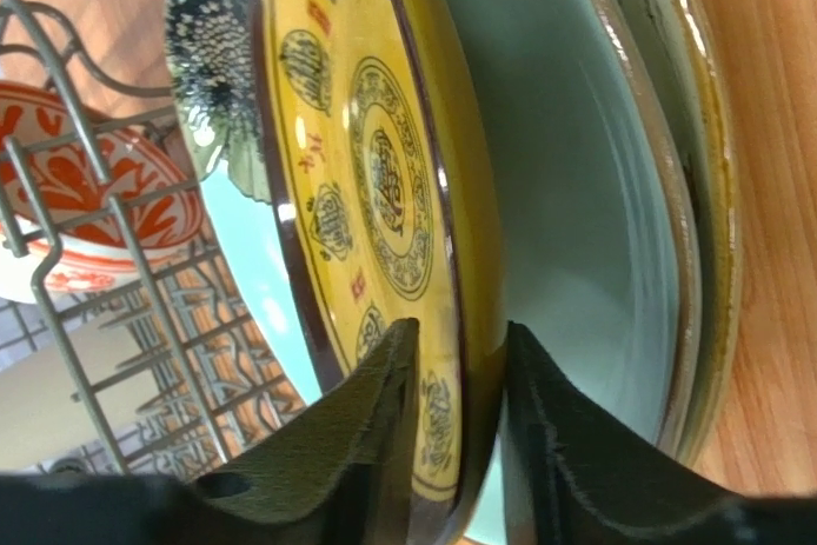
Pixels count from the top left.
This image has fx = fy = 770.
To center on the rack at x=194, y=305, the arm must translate left.
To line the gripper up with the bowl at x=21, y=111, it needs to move 19 cm left.
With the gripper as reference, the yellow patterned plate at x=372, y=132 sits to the left.
